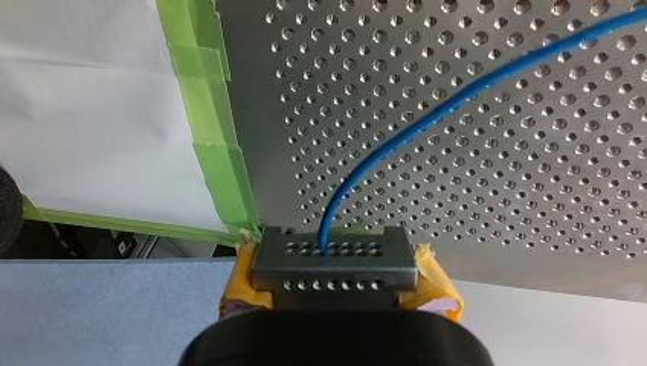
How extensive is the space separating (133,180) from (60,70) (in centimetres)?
12.0

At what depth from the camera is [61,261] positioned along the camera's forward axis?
1.685 ft

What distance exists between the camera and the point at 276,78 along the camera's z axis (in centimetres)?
32.9

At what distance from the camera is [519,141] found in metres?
0.325

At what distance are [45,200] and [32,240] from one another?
1.269ft

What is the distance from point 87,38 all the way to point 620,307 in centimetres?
52.5

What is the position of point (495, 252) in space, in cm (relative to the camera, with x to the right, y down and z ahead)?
(15.4, 5.1, 41.8)

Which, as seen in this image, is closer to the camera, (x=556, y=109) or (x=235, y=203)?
(x=556, y=109)

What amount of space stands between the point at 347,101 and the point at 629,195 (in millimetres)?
220

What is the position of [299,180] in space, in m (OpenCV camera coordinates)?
(-0.023, -0.013, 0.402)

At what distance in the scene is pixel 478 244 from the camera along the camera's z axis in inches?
16.38

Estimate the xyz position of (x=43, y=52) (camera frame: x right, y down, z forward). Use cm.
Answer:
(-22.7, -11.5, 37.1)

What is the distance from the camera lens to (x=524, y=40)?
0.274 meters

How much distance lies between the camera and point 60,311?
1.825 ft

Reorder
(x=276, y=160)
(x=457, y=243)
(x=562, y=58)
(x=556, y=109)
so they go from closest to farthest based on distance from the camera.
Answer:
(x=562, y=58), (x=556, y=109), (x=276, y=160), (x=457, y=243)

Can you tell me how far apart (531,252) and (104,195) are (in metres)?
0.428

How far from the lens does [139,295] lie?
0.536 metres

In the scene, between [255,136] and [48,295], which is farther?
[48,295]

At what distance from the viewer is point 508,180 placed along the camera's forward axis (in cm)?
35.3

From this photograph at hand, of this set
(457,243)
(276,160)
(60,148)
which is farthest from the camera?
(60,148)

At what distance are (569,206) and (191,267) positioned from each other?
0.376m

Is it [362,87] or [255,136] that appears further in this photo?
[255,136]

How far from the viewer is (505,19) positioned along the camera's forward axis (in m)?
0.266
